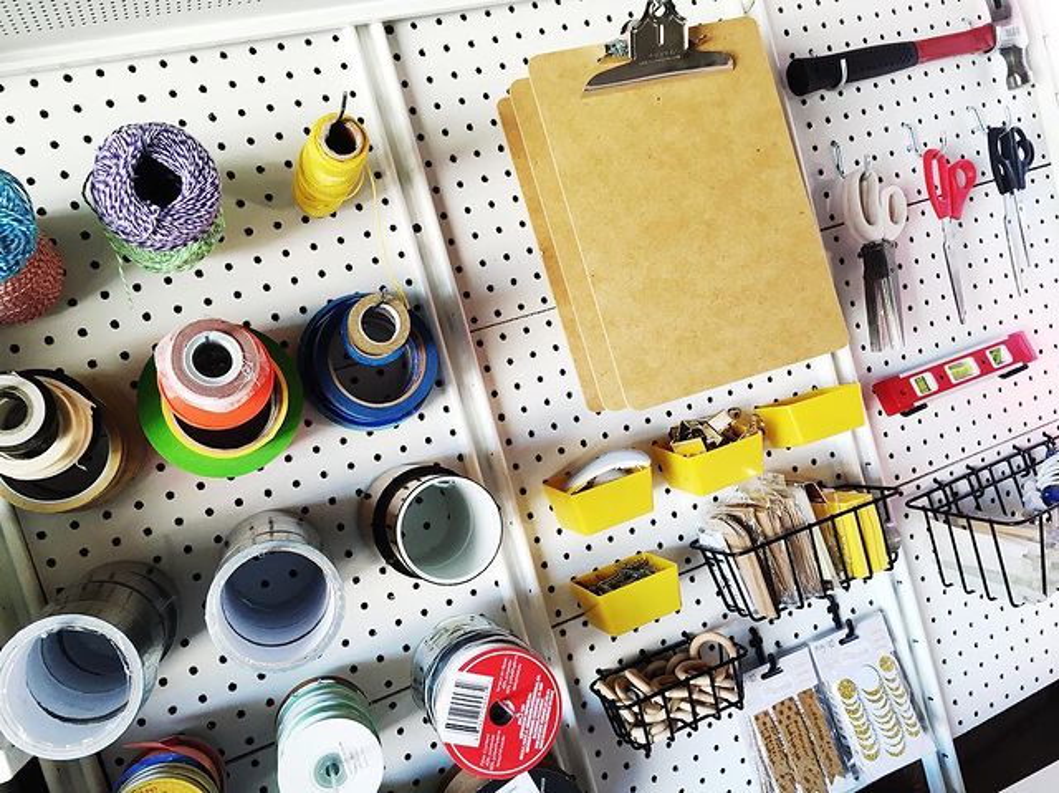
(1) Guess how far the black handled scissors seen at (1010,186) is from the lens.
Solution: around 57.2in
(2) camera to the wooden clipboard seen at (679,221) distance pls
Solution: around 45.3in
(3) Straight-line distance, the black wire basket seen at (806,558) to the wooden clipboard seen at (679,221)?
Solution: around 13.7in
(4) I'm trying to figure out if the red handled scissors seen at (950,206) or the silver tape roll seen at (273,595) is closer to the camera. Which?
Solution: the silver tape roll
